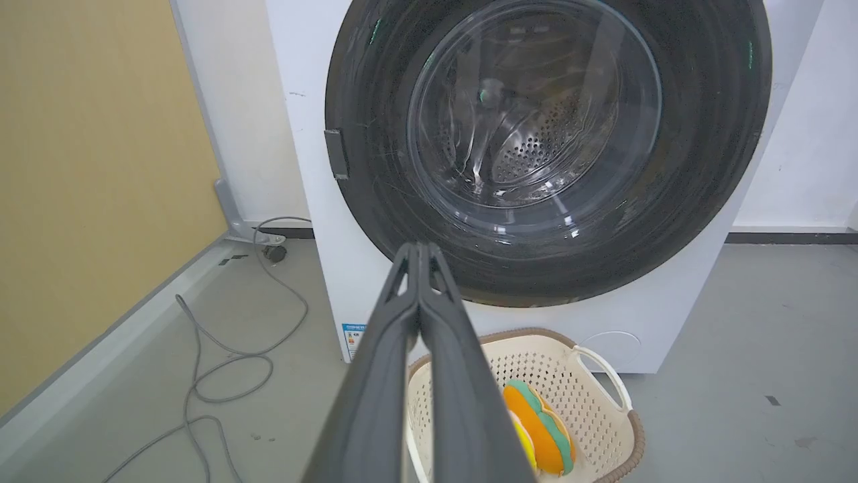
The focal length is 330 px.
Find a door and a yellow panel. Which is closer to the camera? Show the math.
Door: pixel (711, 135), depth ≈ 35.2 cm
Yellow panel: pixel (87, 168), depth ≈ 65.5 cm
Comparison: 35.2 < 65.5
Answer: door
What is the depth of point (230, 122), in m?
0.977
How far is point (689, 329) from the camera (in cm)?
73.9
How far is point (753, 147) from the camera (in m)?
0.345
